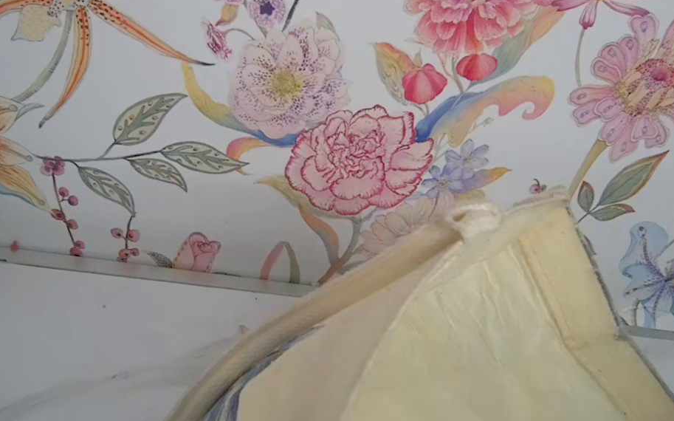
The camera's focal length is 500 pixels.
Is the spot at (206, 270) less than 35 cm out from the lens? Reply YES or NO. NO
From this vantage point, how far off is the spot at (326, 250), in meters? 0.602 m
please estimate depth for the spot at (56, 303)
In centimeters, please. 50.0 cm
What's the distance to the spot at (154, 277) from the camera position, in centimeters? 57.3 cm
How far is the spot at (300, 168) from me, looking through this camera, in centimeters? 53.3 cm
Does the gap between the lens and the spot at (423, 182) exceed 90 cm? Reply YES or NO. NO
